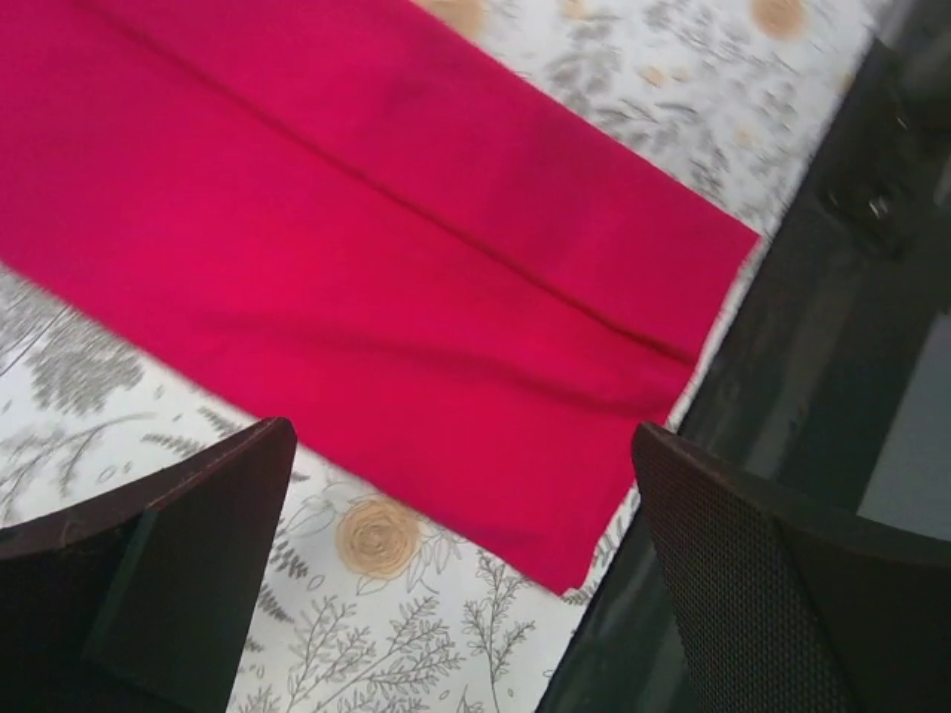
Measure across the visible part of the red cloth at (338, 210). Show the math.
True size ≈ 23.2 cm
Edges: (229, 398), (445, 29)
Size in the image = sqrt((445 - 229)^2 + (398 - 29)^2) = 428 px
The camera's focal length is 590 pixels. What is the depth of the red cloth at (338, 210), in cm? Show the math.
Distance from the camera = focal length * true size / size in the image = 590 * 23.2 / 428 = 32.0 cm
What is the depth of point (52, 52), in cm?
27.5
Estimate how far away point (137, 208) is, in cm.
27.5
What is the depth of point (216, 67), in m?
0.290
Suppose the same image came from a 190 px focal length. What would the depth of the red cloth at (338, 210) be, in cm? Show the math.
Distance from the camera = focal length * true size / size in the image = 190 * 23.2 / 428 = 10.3 cm
